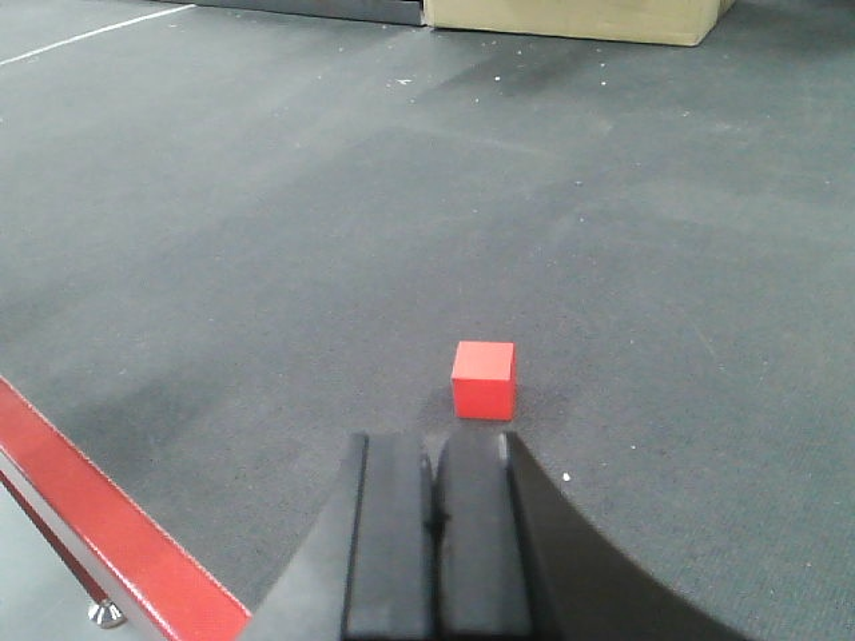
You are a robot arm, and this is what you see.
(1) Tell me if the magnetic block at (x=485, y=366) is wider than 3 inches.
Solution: nope
